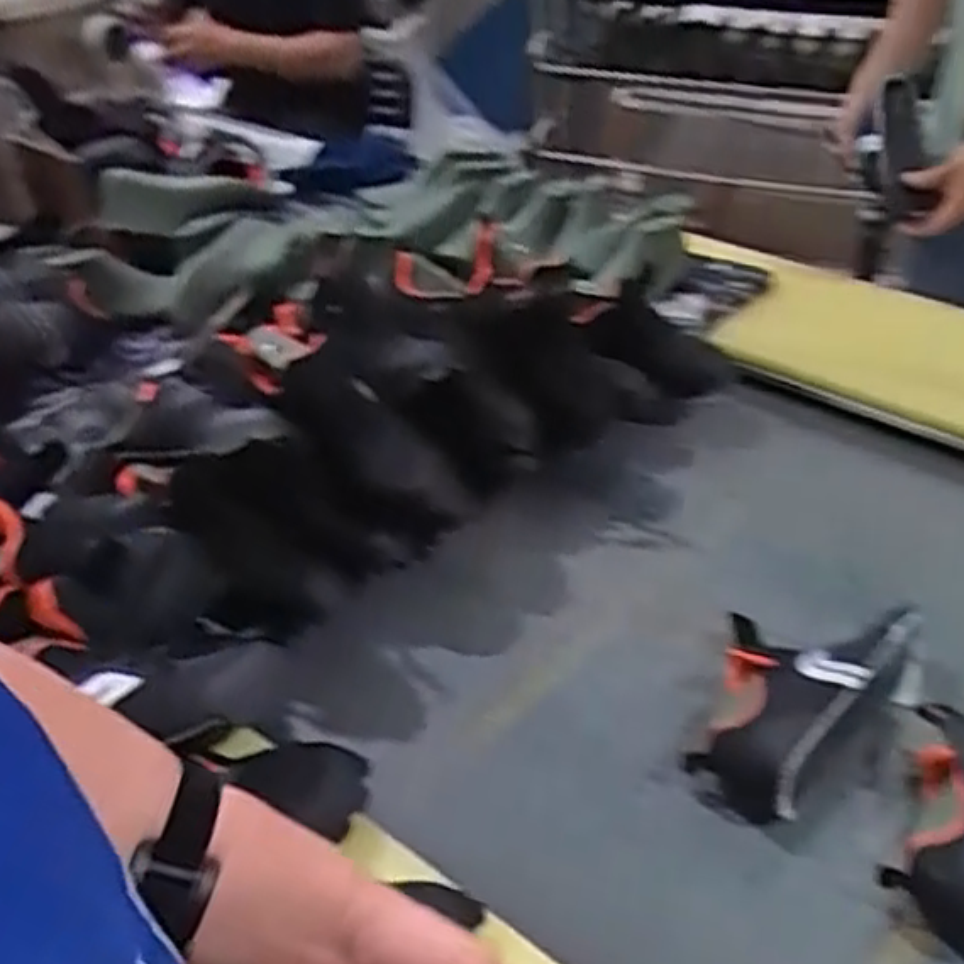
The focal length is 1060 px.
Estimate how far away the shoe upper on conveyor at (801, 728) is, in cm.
83.0
